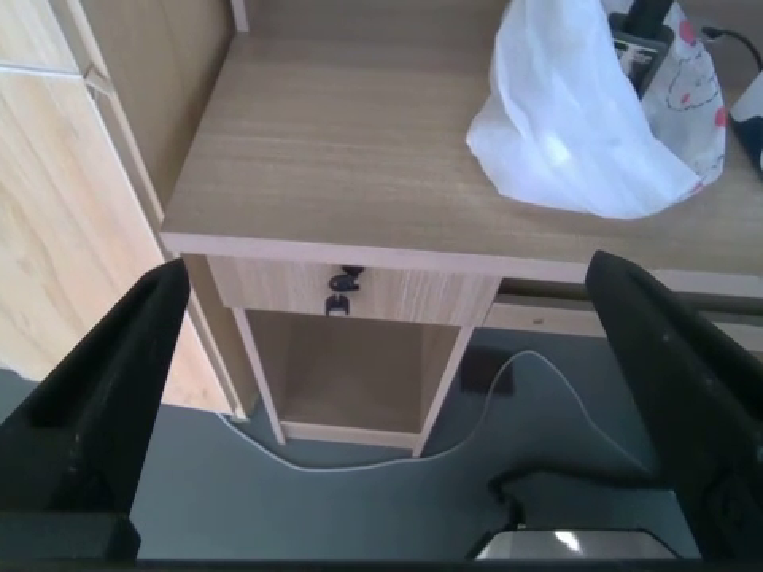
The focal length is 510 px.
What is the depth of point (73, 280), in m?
0.661
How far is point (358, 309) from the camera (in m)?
0.537
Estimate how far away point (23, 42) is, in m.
0.374
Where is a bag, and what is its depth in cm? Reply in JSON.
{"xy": [582, 150], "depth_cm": 41.8}
